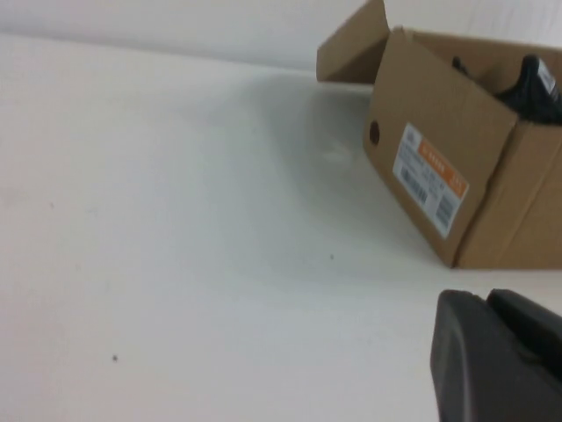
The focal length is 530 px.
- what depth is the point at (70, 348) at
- The depth is 27.9 centimetres.
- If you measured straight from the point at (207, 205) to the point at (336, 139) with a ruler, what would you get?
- It's about 20.2 centimetres.
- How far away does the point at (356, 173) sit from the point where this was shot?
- The point at (356, 173) sits about 50.4 centimetres away.
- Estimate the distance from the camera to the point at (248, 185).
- Roughly 45.3 centimetres.
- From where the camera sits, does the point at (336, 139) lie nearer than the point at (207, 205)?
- no
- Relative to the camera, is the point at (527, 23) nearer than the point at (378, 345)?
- no
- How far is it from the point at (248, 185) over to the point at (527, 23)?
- Roughly 55.2 centimetres.
